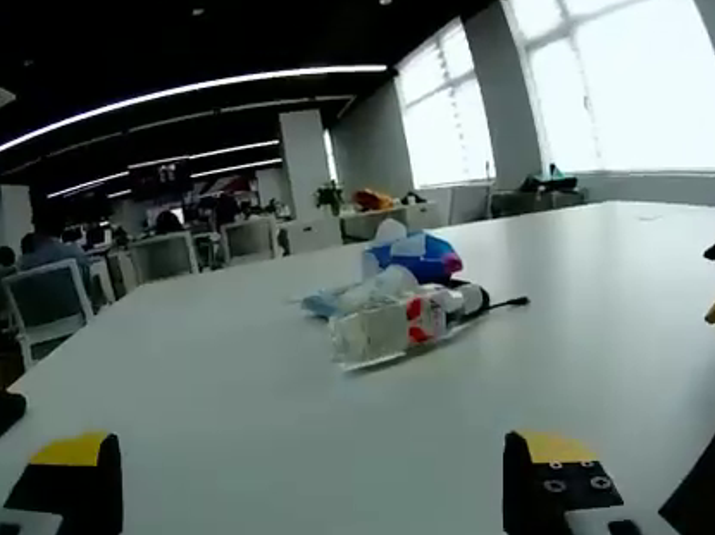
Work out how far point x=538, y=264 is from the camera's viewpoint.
Approx. 0.626 m.
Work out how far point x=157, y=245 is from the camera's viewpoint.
Approx. 2.341 m.
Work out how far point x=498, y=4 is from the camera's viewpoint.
Approx. 2.459 m.
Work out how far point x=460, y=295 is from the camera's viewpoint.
Approx. 0.402 m.
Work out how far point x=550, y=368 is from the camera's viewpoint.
Approx. 0.278 m.
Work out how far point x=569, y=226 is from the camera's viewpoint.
Approx. 1.007 m.
